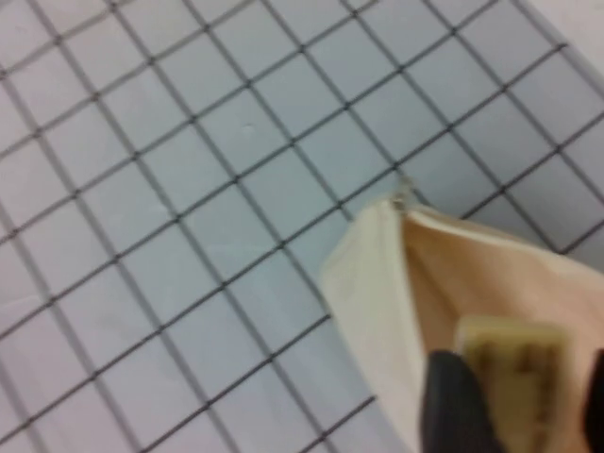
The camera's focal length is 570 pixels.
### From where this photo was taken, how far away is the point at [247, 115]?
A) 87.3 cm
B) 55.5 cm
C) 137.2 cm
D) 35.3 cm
D) 35.3 cm

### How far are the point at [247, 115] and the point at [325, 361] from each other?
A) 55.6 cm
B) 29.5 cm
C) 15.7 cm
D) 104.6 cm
C) 15.7 cm

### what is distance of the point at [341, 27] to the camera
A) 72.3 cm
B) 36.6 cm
B) 36.6 cm

